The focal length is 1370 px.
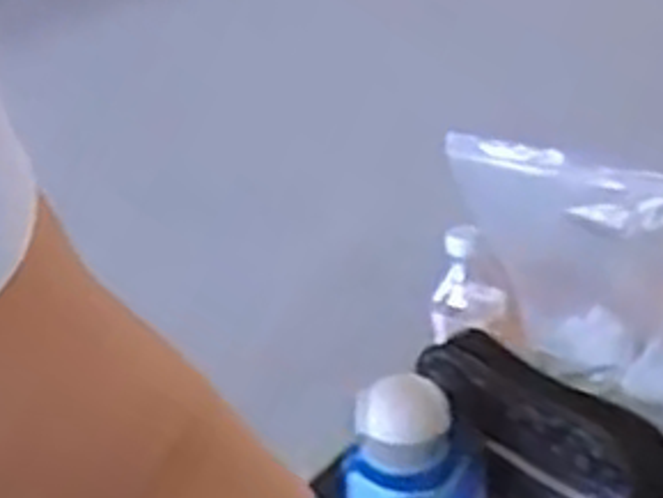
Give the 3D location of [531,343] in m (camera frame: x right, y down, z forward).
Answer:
(0.166, 0.079, 1.146)

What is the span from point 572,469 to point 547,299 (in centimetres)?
15.7

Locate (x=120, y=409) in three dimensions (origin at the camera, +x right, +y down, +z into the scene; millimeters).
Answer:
(-46, 35, 308)

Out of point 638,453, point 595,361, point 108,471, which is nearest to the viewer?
point 108,471

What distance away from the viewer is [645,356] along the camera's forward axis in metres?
1.09

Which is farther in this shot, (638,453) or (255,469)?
(638,453)

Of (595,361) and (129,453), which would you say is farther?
(595,361)

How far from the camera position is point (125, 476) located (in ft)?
1.00

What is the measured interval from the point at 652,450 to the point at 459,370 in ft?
0.58

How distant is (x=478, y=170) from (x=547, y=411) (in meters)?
0.20

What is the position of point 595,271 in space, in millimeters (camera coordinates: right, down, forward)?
(207, 18, 1070)

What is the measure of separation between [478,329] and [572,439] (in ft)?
0.50

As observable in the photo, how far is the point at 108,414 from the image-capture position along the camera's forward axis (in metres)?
0.31

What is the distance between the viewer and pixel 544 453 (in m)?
1.06

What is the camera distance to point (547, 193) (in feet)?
3.45

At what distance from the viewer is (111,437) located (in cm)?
30.5

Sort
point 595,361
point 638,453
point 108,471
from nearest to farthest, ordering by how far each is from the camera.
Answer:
point 108,471, point 638,453, point 595,361

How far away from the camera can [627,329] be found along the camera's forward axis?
1121 mm

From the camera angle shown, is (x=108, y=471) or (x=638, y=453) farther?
(x=638, y=453)

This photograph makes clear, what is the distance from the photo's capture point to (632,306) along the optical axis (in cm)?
107.3

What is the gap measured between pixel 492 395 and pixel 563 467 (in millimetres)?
88

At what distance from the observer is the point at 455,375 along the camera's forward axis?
1125 mm
